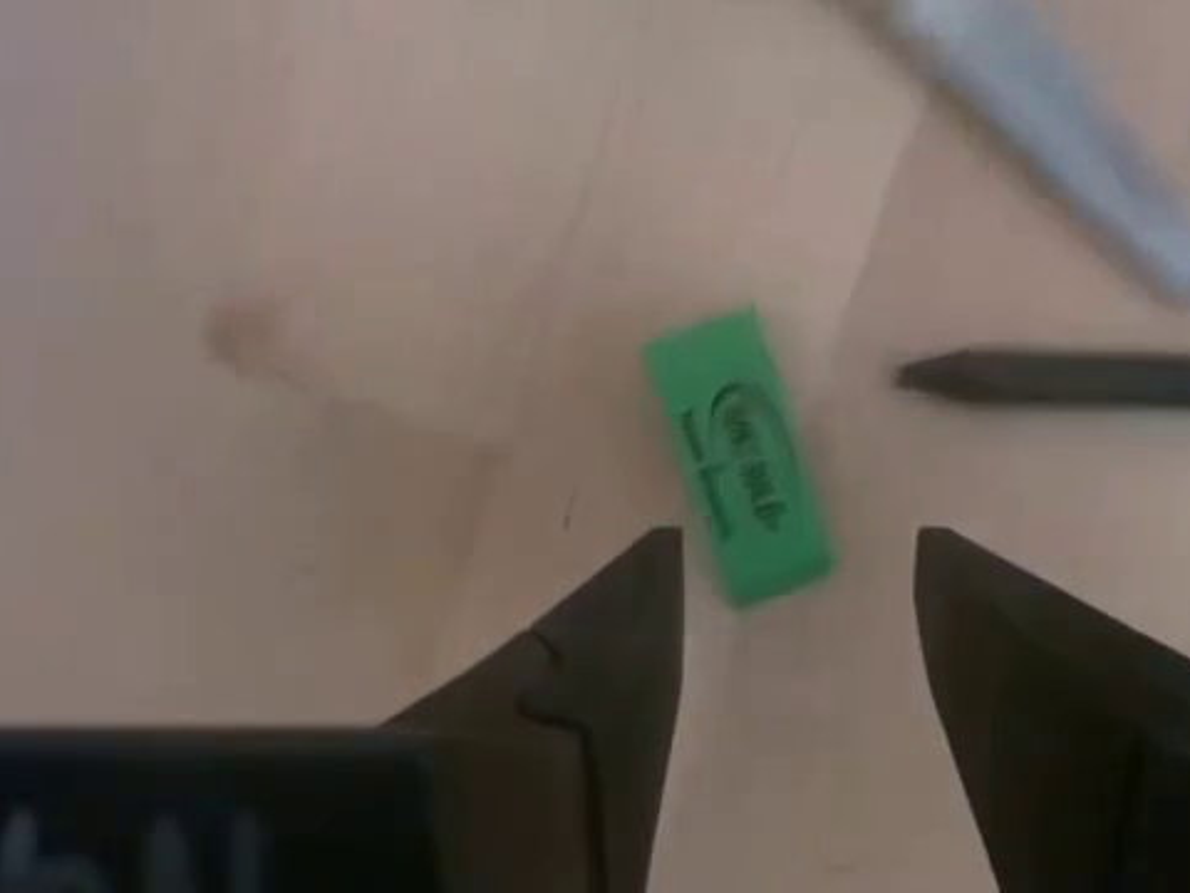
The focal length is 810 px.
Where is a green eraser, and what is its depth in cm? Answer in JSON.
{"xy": [715, 373], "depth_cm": 12.8}
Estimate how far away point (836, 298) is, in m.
0.134
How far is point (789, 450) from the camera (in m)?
0.132
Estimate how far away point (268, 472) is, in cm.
12.5
